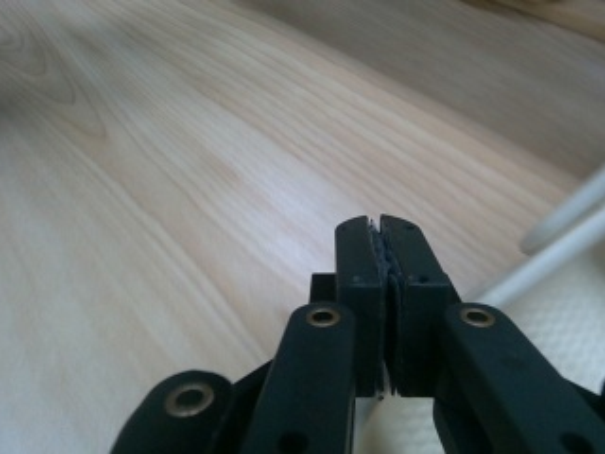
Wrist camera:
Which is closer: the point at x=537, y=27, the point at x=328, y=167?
the point at x=328, y=167
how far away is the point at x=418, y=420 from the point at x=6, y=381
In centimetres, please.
15 cm
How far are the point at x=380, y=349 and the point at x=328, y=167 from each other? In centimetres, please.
13 cm
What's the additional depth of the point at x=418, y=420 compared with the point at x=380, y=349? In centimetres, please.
5 cm
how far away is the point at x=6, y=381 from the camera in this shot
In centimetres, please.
16 cm
